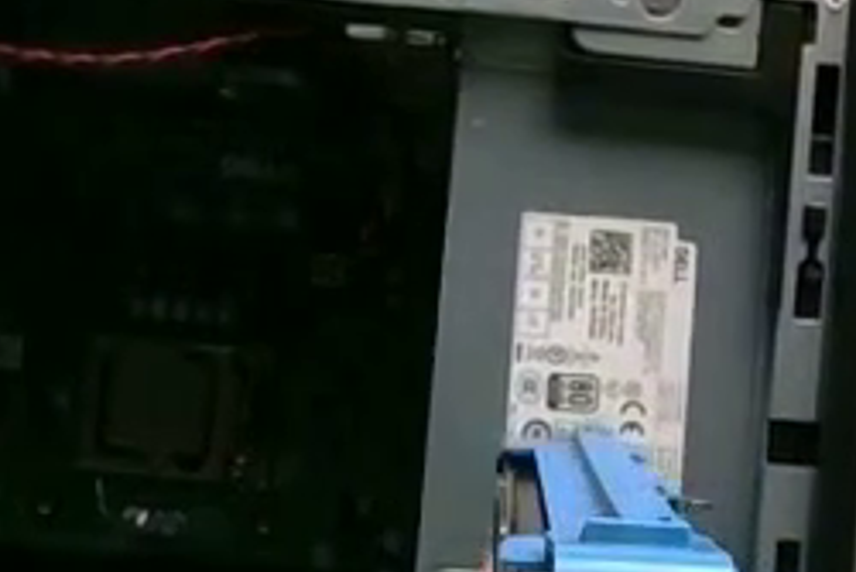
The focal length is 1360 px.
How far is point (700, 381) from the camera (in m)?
0.324
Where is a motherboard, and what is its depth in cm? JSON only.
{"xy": [66, 405], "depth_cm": 45.7}
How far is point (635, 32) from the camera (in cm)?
31.3
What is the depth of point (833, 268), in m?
0.315
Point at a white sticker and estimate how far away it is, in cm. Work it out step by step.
Pixel: (607, 286)
Endpoints: (515, 341), (689, 354)
Span in the image = √((689 - 515)² + (354 - 341)²) = 174 px
Real span ≈ 4.2 cm
Distance = focal length · real span / span in the image = 1360 · 4.2 / 174 = 32.8 cm
